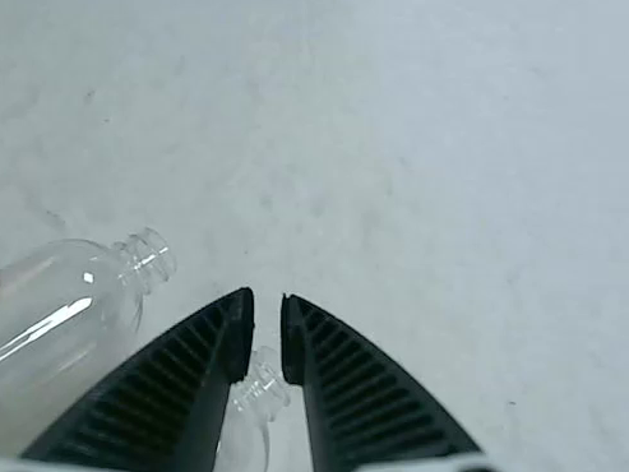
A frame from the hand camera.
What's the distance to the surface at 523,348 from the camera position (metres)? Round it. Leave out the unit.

0.20

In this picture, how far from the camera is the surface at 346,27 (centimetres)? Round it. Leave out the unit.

28

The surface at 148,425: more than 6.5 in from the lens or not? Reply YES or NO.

NO

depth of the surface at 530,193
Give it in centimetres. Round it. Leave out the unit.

25

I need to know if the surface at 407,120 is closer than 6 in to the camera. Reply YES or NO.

NO

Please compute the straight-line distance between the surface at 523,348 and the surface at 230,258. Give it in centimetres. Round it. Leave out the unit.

11

